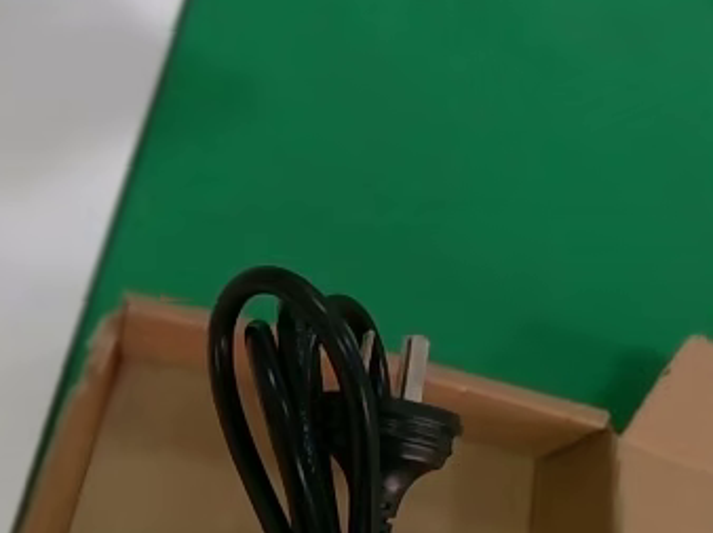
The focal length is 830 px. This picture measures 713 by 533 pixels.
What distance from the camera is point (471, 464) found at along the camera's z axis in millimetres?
330

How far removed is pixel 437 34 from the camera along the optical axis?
1.307 ft

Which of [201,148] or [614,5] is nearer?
[201,148]

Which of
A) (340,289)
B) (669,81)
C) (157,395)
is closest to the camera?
(157,395)

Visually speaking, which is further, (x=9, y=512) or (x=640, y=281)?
(x=640, y=281)

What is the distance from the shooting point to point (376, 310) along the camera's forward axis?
0.34 m

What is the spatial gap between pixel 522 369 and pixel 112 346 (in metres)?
0.17

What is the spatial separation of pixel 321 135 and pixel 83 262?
0.384 ft

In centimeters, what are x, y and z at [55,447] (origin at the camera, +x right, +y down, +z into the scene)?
(-9.2, 5.6, 24.6)

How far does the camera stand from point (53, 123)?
32.4cm

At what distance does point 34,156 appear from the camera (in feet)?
1.04

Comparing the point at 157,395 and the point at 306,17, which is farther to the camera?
the point at 306,17

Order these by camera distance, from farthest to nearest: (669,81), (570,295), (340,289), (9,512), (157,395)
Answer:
(669,81) > (570,295) > (340,289) > (157,395) > (9,512)

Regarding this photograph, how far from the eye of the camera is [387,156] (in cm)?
36.8

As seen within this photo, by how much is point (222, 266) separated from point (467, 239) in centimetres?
10.9

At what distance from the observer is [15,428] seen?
28.1cm

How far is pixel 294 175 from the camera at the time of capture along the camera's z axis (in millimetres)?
351

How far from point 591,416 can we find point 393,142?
147mm

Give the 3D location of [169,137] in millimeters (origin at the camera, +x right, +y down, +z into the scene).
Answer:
(-78, -53, 340)

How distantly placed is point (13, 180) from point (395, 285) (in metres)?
0.16

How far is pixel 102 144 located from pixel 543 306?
198mm

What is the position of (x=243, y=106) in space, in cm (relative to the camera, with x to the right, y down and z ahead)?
(-4.9, -6.9, 35.6)

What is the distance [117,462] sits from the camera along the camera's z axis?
0.29 m
